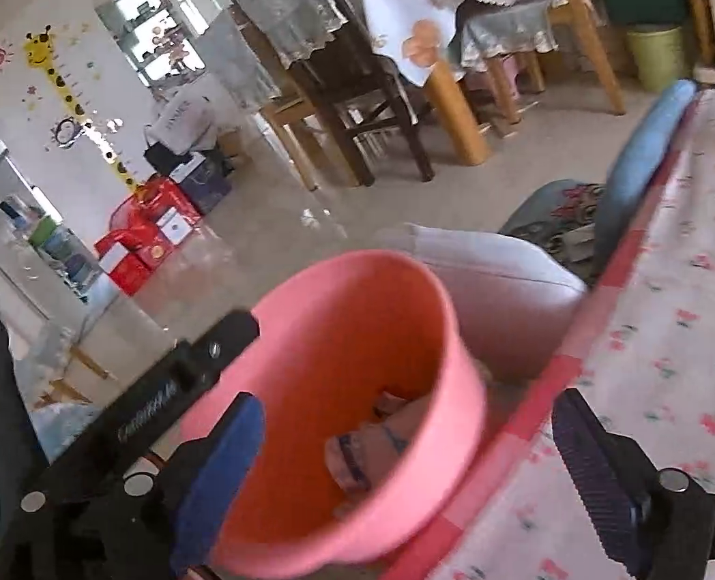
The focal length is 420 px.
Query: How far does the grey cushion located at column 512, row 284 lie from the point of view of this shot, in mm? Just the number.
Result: 275
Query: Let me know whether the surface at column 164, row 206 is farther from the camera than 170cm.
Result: Yes.
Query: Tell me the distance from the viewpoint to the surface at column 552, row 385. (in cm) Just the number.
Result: 21
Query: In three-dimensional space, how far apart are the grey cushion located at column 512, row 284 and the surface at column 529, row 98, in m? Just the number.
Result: 1.53
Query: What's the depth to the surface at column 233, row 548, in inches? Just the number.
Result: 7
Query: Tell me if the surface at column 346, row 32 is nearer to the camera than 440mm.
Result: No.
